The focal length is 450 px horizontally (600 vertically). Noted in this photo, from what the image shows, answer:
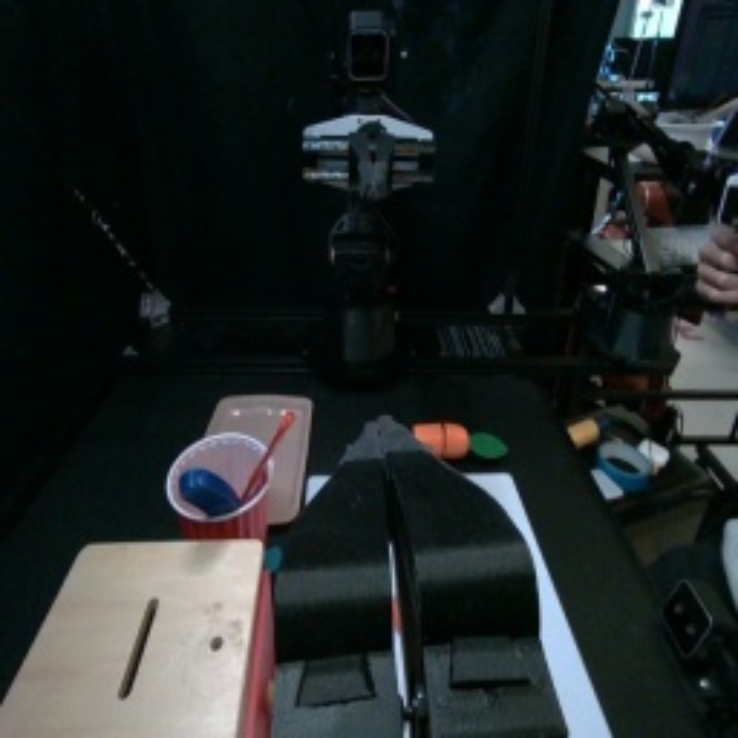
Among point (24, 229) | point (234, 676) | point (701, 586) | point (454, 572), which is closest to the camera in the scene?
point (454, 572)

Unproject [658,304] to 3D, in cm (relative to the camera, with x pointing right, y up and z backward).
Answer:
(47.4, 8.8, -73.7)

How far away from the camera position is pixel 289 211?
2.767 feet

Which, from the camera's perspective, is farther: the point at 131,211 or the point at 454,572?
the point at 131,211

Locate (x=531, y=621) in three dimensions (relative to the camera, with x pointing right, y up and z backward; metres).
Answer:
(0.026, -0.030, -0.072)

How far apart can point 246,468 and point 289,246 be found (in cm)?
49.6

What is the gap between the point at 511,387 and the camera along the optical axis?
73.1 centimetres

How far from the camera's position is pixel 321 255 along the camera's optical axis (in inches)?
34.32

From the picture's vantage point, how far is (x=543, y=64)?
0.743 m

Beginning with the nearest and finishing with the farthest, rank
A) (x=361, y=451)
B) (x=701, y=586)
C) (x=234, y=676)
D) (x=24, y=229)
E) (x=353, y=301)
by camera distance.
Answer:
(x=361, y=451) → (x=234, y=676) → (x=701, y=586) → (x=24, y=229) → (x=353, y=301)

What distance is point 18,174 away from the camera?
0.545m

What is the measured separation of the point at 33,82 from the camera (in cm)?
56.8

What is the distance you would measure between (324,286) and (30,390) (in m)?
0.495

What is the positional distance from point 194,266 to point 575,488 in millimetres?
730

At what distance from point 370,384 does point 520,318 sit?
0.341 meters

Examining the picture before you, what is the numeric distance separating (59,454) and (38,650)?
366mm

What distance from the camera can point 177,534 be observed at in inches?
19.70

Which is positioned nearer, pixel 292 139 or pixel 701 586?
pixel 701 586

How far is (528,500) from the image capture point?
54.7cm

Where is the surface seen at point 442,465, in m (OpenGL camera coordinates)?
(0.017, -0.016, -0.109)

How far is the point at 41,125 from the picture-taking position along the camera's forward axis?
583 mm

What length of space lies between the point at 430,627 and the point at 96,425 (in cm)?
69.1

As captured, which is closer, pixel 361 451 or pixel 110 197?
pixel 361 451
